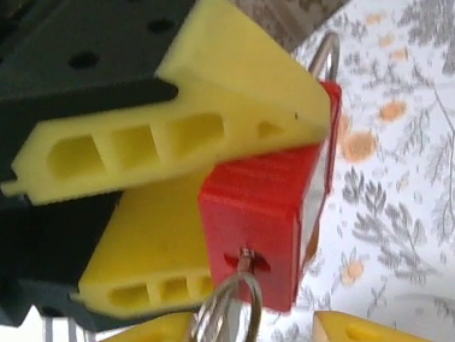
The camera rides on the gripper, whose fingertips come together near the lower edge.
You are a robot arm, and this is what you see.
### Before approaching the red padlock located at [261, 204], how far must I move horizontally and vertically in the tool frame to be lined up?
Right 0.1 centimetres / up 2.6 centimetres

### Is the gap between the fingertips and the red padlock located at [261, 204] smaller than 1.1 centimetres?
No

